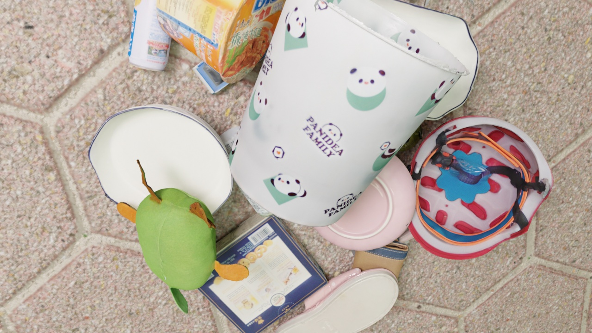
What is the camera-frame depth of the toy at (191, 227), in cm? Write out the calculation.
Opposite edges: (136, 159), (212, 274)
True span parallel to the image plane ≈ 19.6 cm
Span in pixels = √((212 - 136)² + (274 - 159)²) = 138 px
Focal length ≈ 420 px
Distance = focal length × true span / span in pixels = 420 × 19.6 / 138 = 59.7 cm
